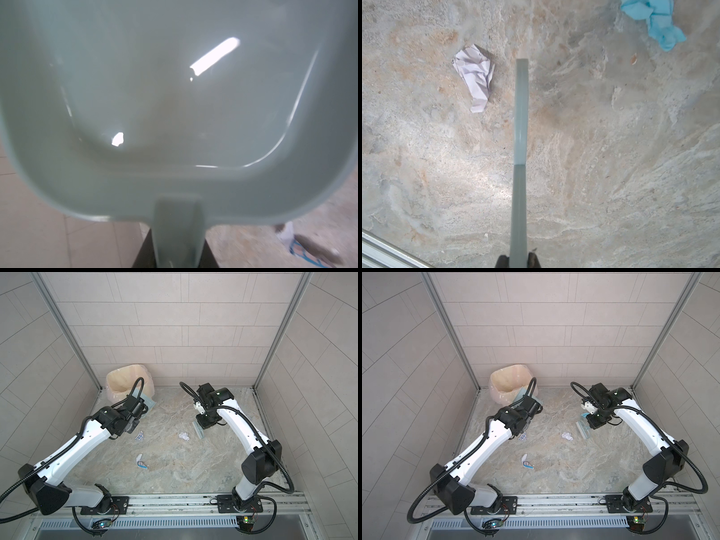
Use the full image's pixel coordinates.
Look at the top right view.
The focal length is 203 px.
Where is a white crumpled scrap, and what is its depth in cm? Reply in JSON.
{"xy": [476, 77], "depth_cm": 24.3}
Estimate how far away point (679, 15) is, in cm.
22.6
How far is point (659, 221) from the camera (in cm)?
29.2
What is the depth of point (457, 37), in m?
0.251
